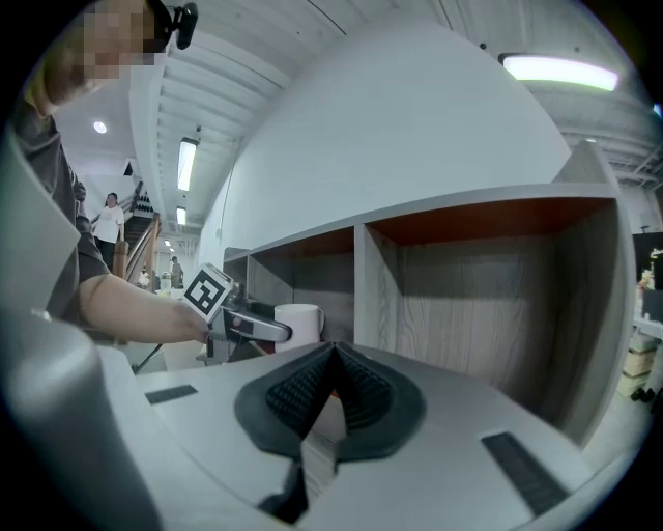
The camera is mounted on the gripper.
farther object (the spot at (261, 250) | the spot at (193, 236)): The spot at (193, 236).
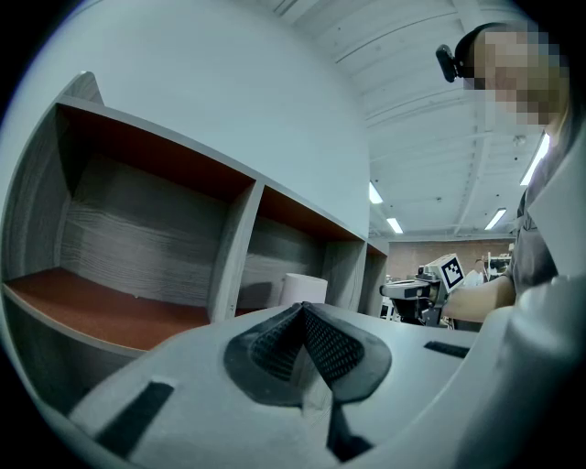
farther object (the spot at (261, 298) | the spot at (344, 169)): The spot at (344, 169).
